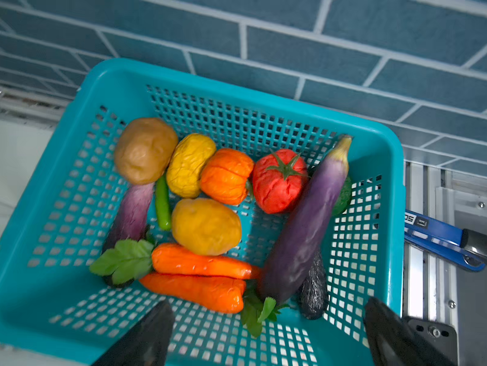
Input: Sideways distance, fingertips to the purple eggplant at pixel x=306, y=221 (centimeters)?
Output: right 4.7
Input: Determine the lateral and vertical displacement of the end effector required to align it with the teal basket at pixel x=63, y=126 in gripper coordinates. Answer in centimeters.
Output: left 20.1; up 4.9
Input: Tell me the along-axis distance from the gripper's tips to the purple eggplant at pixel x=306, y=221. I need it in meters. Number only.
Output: 0.119
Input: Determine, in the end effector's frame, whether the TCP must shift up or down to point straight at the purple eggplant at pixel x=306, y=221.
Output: down
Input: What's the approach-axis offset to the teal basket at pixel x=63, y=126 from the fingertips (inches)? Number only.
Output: 6.0
